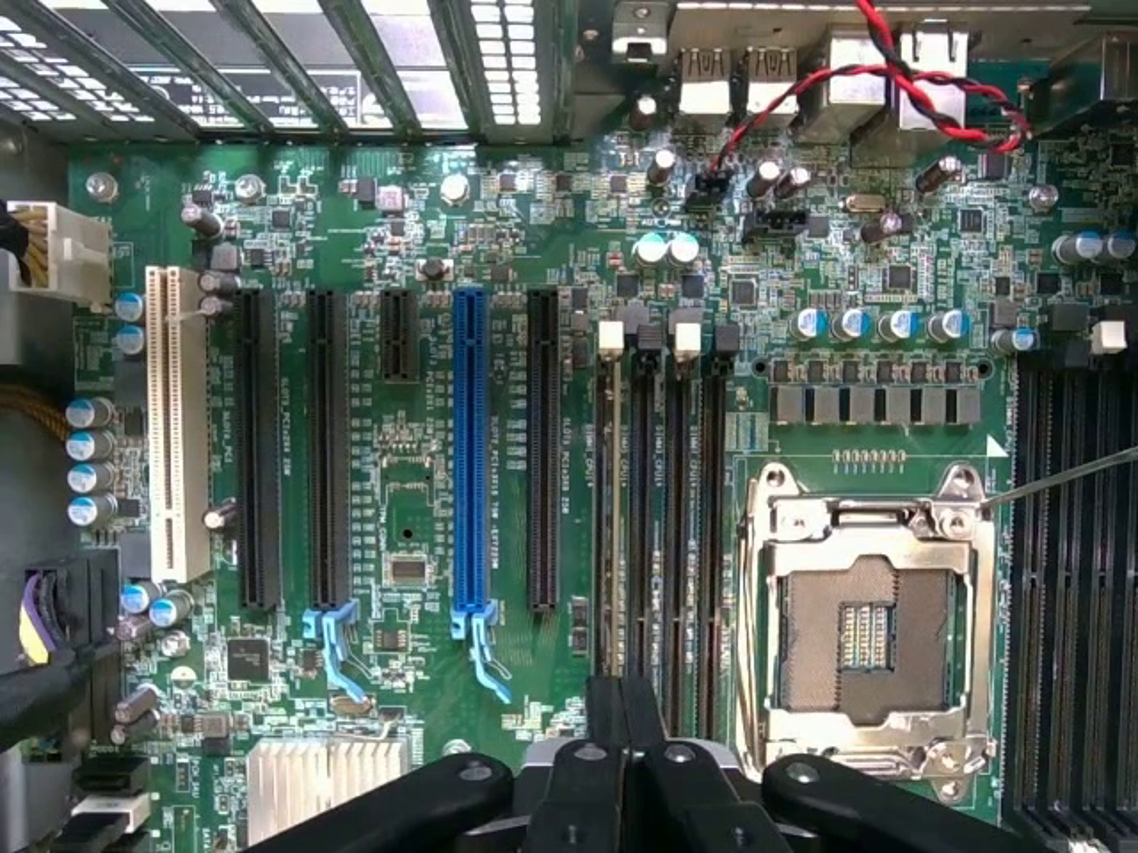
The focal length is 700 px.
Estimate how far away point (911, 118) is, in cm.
17.3
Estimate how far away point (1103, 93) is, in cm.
17.8
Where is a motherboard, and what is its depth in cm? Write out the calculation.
Pixel: (468, 430)
Edge pixels: (76, 501), (1013, 468)
Apparent size = √((1013 - 76)² + (501 - 468)²) = 938 px
Actual size ≈ 27.1 cm
Distance from the camera = focal length × actual size / apparent size = 700 × 27.1 / 938 = 20.2 cm
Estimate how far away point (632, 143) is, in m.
0.202
